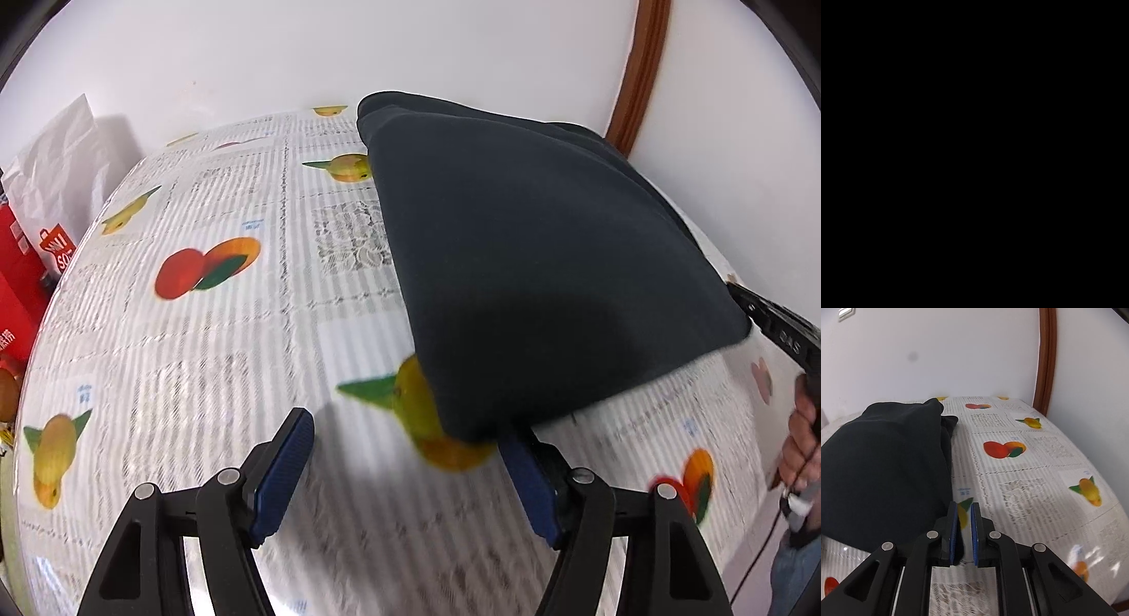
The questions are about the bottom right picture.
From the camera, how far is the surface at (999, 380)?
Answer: 54.8 cm
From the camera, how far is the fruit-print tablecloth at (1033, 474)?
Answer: 22.0 cm
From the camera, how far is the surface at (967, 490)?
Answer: 19.0 cm
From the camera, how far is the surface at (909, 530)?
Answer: 12.4 cm
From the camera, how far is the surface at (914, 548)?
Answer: 5.8 cm
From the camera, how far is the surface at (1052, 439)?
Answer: 31.8 cm
